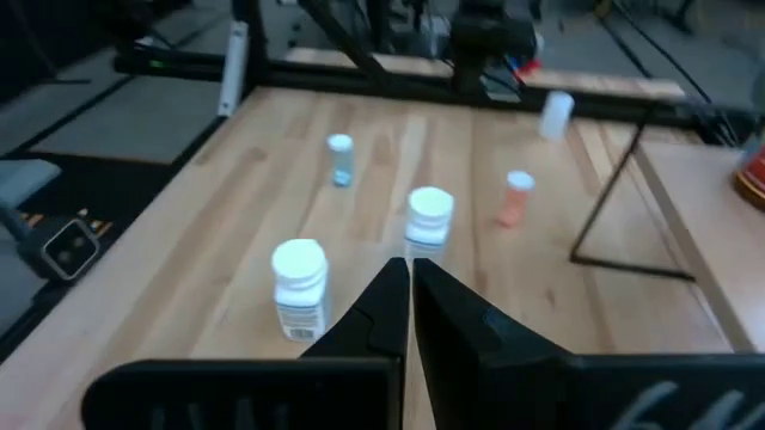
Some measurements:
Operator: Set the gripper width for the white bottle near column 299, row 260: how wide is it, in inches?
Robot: Roughly 1.5 inches
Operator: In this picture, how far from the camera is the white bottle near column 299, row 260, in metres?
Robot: Roughly 0.289 metres
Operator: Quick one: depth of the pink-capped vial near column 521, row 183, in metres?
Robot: Roughly 0.406 metres
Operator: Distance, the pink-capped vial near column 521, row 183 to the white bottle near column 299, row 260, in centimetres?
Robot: Roughly 24.7 centimetres
